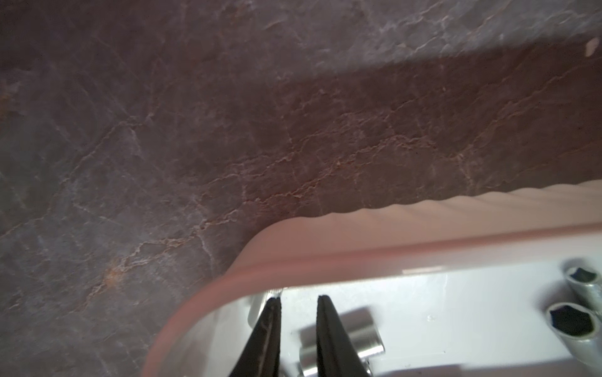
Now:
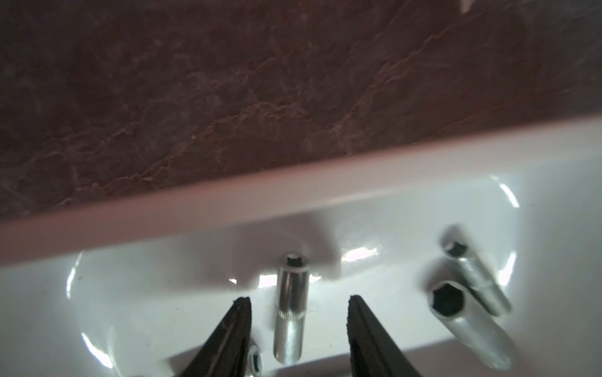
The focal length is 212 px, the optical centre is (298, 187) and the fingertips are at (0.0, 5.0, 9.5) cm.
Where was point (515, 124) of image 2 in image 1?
out of view
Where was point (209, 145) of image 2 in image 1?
[350, 170]
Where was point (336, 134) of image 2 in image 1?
[458, 161]
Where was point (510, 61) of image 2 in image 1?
out of view
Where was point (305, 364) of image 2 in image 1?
[420, 367]
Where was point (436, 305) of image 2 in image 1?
[555, 324]
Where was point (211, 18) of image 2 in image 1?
[365, 70]
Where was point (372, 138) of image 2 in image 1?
[490, 165]
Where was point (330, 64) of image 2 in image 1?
[459, 104]
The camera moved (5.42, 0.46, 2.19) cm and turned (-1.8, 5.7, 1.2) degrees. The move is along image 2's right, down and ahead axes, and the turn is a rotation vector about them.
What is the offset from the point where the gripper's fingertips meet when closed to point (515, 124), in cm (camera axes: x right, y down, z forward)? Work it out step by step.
Same point in image 1: out of view, so can't triangulate
Depth by eye ≈ 9.8 cm
Right of the camera ≈ 10.1 cm
Down from the camera ≈ -2.7 cm
Offset = (right, down, depth) − fingertips = (10.1, -2.7, 9.8) − (0.0, 5.0, 9.5) = (10.1, -7.7, 0.3) cm
Between the fingers? no
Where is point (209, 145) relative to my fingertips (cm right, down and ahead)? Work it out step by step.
Same point in image 1: (350, 170)
Lens distortion: small
Corrected for the turn = (350, 170) rotated by (1.8, -5.7, -1.2) degrees = (328, 163)
Shift in x = 328 − 209 = 119 px
Pixels from centre = 328 − 298 = 30 px
Depth = (focal length × move right − pixels from centre × move ahead) ÷ shift = (212 × 5.42 − 30 × 2.19) ÷ 119 = (1149.04 − 65.7) ÷ 119 = 1083.34 ÷ 119 = 9.1 cm
Right of the camera = (x − centre x) × depth ÷ focal length = (209 − 298) × 9.1 ÷ 212 = -3.8 cm
Down from the camera = (y − centre y) × depth ÷ focal length = (145 − 187) × 9.1 ÷ 212 = -1.8 cm
Offset = (right, down, depth) − fingertips = (-3.8, -1.8, 9.1) − (0.0, 5.0, 9.5) = (-3.8, -6.8, -0.4) cm
Between the fingers? no
